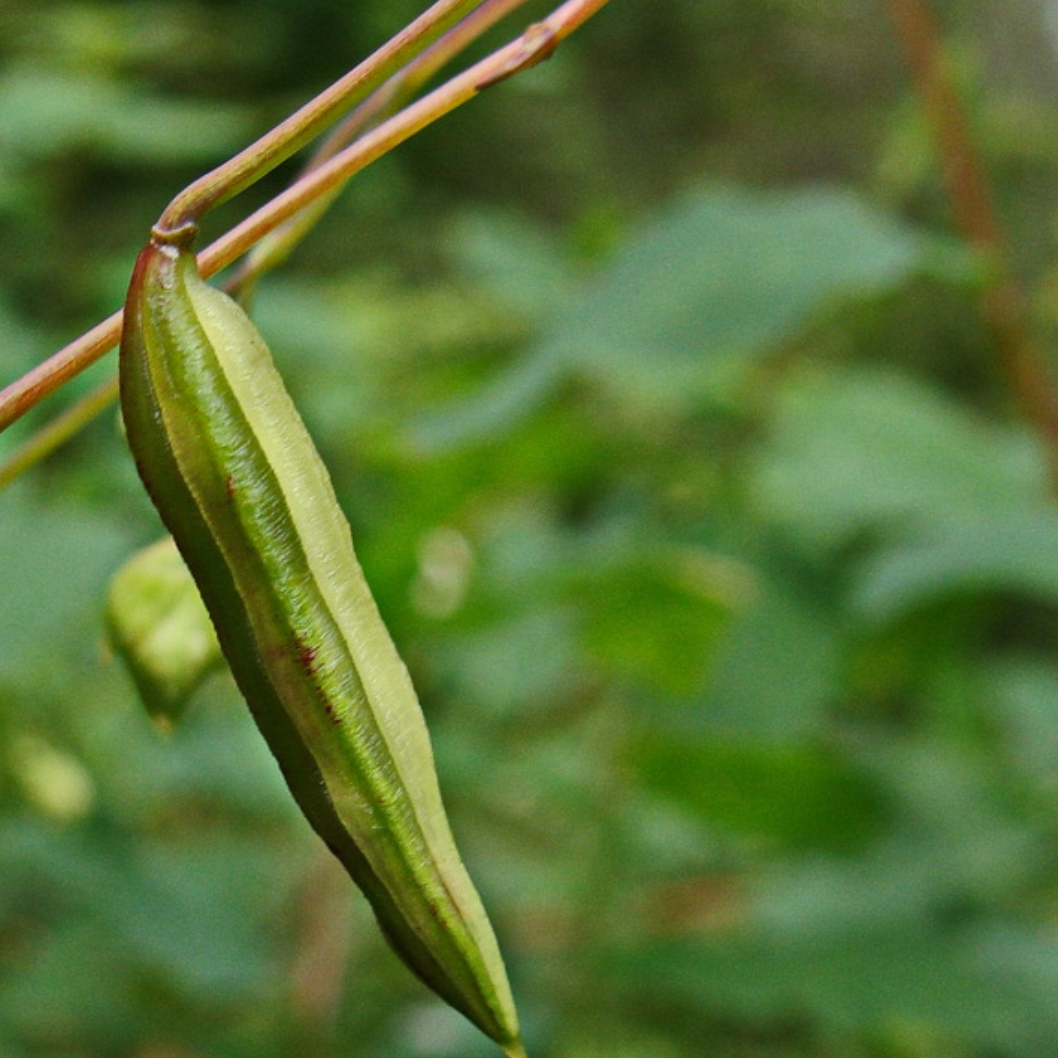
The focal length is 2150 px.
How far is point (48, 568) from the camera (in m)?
0.209
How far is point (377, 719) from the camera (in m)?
0.120
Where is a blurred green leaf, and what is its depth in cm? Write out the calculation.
Position in the image: (680, 292)
Edge pixels: (427, 421), (908, 226)
Apparent size = √((908 − 427)² + (421 − 226)²) = 519 px
True size ≈ 5.3 cm
Distance = focal length × true size / apparent size = 2150 × 5.3 / 519 = 22.0 cm
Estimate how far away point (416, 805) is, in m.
0.120
